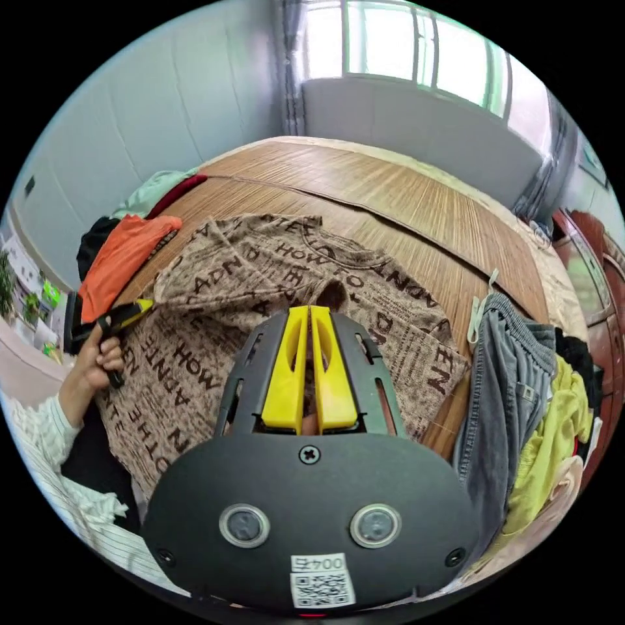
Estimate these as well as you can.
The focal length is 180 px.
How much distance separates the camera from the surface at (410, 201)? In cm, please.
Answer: 42.6 cm
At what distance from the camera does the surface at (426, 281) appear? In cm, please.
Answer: 29.8 cm
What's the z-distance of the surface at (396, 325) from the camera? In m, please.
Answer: 0.243 m
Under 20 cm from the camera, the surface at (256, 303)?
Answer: nope
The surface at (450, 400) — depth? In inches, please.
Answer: 8.1 in
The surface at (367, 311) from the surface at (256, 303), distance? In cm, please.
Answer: 15.7 cm
